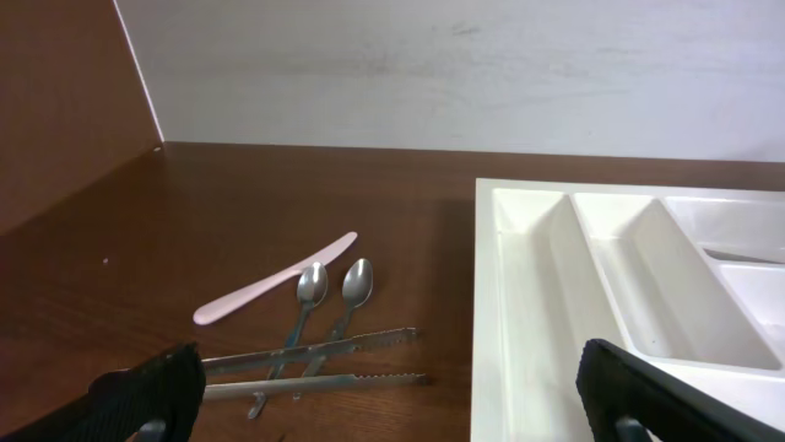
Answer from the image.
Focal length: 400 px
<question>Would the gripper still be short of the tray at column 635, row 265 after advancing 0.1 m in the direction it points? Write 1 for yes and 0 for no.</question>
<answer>1</answer>
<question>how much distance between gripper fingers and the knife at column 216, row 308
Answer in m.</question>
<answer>0.298 m.</answer>
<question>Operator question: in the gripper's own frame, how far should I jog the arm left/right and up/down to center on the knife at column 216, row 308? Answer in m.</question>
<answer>Left by 0.155 m, down by 0.148 m.</answer>
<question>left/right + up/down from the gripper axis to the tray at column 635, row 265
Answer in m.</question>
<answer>Right by 0.232 m, down by 0.132 m.</answer>
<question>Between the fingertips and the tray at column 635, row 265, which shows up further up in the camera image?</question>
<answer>The tray at column 635, row 265.</answer>
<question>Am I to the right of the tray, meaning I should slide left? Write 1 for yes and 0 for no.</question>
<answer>0</answer>
